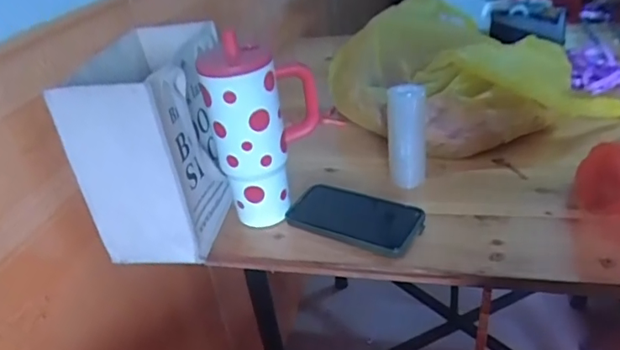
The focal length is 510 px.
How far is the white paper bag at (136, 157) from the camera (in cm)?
62.7
